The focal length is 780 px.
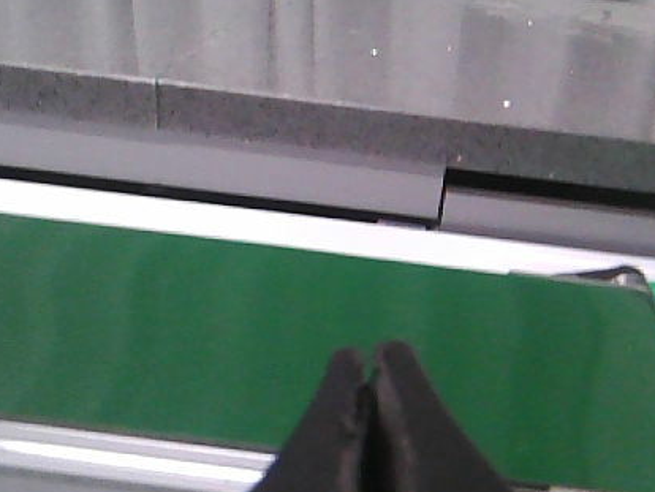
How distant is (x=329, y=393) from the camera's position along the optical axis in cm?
9.7

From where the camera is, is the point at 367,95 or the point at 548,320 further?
the point at 367,95

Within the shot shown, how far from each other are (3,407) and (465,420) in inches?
6.94

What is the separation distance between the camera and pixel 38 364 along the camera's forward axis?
12.92 inches

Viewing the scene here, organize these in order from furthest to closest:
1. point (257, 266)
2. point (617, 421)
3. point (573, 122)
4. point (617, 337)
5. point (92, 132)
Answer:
point (92, 132)
point (573, 122)
point (257, 266)
point (617, 337)
point (617, 421)

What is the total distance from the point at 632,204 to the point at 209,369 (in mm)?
397

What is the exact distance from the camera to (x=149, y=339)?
347 millimetres

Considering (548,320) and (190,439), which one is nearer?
(190,439)

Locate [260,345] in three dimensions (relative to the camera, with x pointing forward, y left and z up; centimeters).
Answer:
(34.8, 2.9, -4.4)

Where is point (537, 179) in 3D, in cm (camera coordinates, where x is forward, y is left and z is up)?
(60.0, -16.4, 5.2)

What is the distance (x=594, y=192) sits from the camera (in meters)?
0.595

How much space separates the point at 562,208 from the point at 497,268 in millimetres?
80

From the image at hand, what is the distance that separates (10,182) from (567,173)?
16.95 inches

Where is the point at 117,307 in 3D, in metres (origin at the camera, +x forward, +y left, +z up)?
(0.367, 0.096, -0.028)

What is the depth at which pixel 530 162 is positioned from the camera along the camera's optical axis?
567mm

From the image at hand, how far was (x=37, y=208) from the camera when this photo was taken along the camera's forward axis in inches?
23.45

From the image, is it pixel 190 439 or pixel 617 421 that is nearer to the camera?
pixel 190 439

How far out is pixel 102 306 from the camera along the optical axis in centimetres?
36.8

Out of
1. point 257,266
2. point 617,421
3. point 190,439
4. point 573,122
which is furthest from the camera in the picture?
point 573,122

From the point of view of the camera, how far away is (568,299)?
0.398 m

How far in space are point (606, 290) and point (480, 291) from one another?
7.0 cm

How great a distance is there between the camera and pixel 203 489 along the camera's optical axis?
0.994ft

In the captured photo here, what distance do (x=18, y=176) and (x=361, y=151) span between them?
28.1cm
